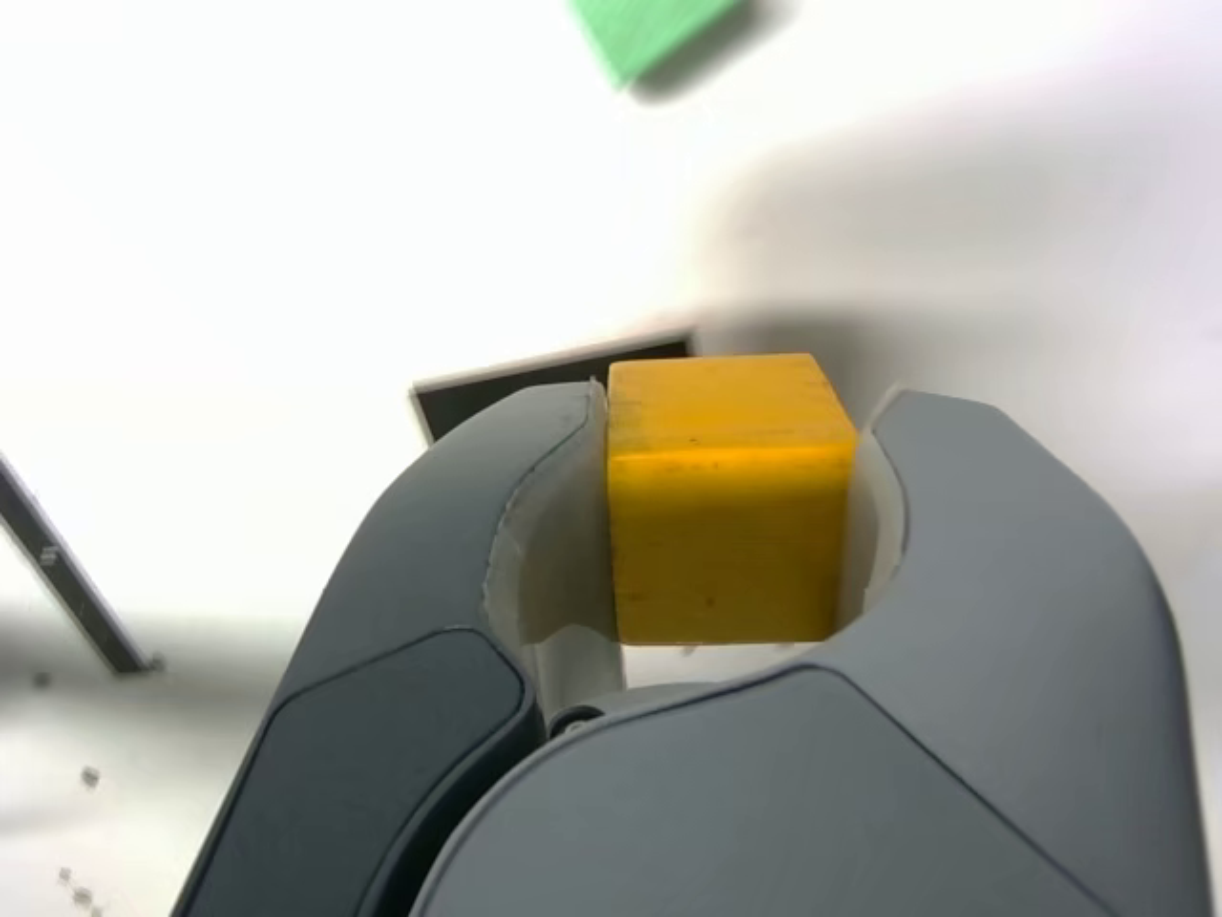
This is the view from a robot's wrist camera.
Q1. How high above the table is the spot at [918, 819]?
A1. 19.1 cm

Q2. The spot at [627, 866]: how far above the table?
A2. 19.5 cm

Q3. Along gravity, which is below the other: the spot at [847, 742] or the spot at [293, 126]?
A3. the spot at [293, 126]

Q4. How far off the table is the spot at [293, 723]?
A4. 18.2 cm

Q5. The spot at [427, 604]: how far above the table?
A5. 16.7 cm

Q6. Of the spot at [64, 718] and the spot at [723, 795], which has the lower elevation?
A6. the spot at [64, 718]

